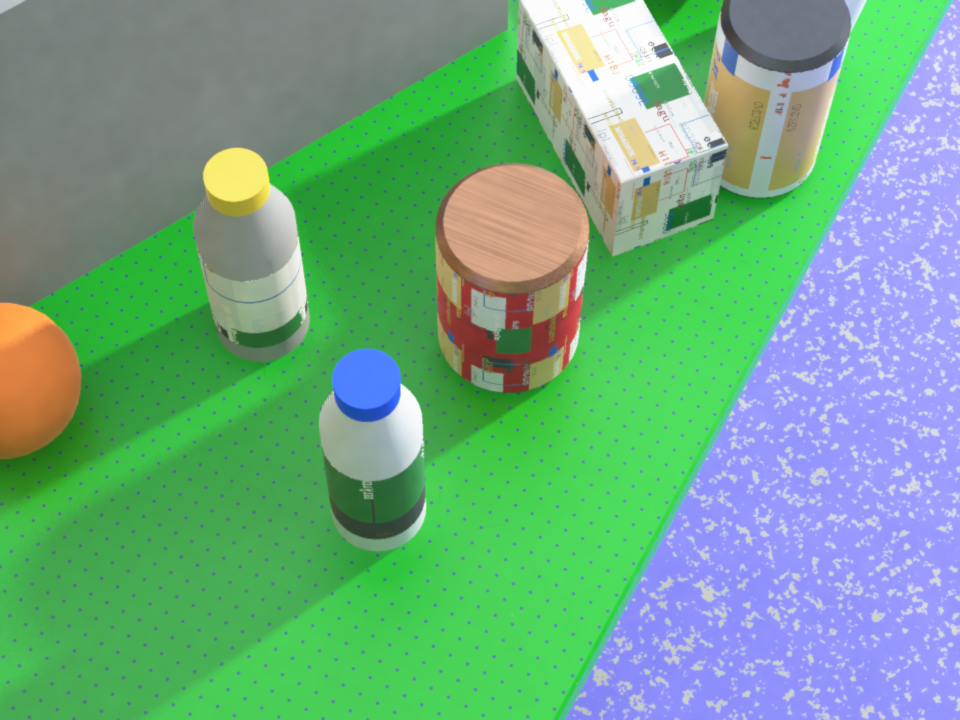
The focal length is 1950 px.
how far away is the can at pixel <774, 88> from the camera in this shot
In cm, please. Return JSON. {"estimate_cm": 98.1}
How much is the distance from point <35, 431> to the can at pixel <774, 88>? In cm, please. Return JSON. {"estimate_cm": 40.4}
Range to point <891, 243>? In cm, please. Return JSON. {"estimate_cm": 201.4}
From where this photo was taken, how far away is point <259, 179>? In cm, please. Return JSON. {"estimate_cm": 91.2}
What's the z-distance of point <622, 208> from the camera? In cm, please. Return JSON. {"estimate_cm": 101.3}
